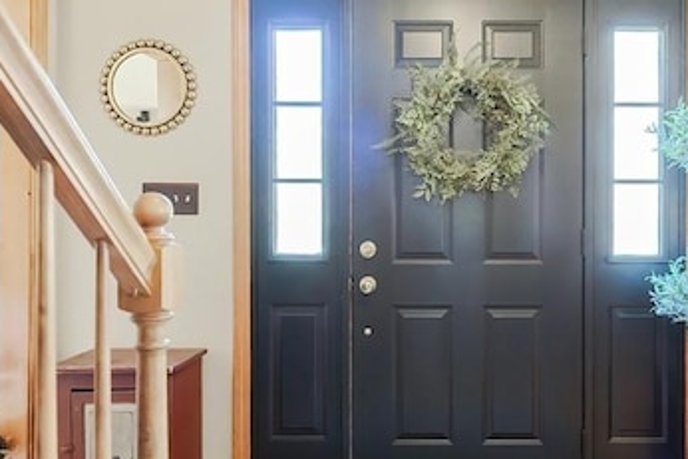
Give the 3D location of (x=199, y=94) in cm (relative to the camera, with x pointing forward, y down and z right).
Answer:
(289, -56, -58)

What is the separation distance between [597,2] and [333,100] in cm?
115

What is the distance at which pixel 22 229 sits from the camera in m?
2.82

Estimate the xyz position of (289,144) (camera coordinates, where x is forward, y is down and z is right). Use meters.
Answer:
(2.87, -0.36, -0.22)

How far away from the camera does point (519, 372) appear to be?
108 inches

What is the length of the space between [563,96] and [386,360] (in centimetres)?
131

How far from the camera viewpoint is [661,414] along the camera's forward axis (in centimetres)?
268

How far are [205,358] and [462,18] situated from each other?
5.74ft

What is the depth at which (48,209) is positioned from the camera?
3.09 ft

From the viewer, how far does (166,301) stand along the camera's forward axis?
1.13m

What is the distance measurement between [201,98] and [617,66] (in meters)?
1.72

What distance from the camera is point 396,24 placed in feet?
9.12

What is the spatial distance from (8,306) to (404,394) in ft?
5.16

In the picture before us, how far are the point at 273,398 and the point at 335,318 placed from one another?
418 millimetres

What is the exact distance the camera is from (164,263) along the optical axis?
1.13 meters

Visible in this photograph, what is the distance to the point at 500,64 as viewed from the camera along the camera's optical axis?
2703 mm

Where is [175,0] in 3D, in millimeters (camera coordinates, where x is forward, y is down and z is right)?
(2897, -940, -678)

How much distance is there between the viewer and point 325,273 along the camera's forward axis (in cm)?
284
